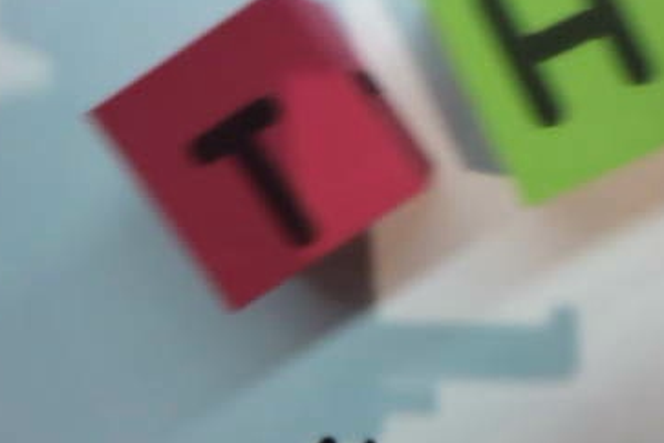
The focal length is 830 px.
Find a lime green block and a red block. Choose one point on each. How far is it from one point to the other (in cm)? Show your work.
Lime green block: at (604, 110), depth ~ 16.5 cm
Red block: at (262, 140), depth ~ 16.9 cm
Gap across the image ~ 6.9 cm
Depth gap = 16.9 - 16.5 = 0.4 cm
Straight-line distance = sqrt(gap across the image**2 + depth gap**2) = sqrt(6.9**2 + 0.4**2) = 6.9 cm
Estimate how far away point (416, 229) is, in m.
0.22
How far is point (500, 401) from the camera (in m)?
0.22
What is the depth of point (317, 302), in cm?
22.2
